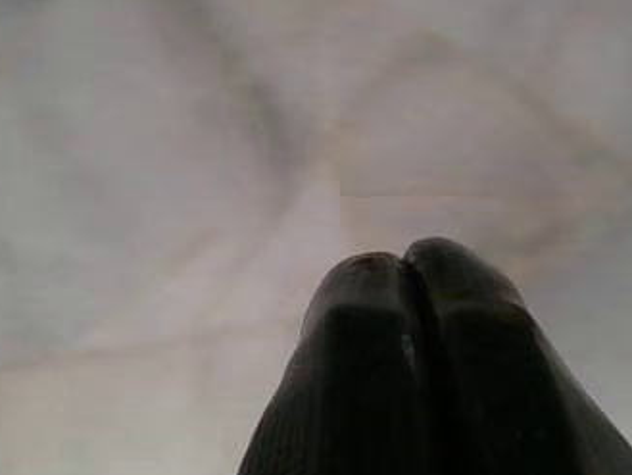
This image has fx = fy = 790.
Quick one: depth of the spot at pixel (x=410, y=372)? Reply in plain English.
Somewhere near 6.5 cm.
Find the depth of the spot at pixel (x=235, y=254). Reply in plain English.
The spot at pixel (x=235, y=254) sits about 68.1 cm away.
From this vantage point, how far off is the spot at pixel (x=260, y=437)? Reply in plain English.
That's 6.7 cm.
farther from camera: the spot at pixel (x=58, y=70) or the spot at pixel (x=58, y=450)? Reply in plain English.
Looks like the spot at pixel (x=58, y=70).
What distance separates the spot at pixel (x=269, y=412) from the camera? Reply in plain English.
6.9 cm from the camera.
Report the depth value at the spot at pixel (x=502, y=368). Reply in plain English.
6.5 cm or so.
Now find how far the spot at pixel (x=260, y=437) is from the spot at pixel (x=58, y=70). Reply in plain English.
Estimated: 79.2 cm.
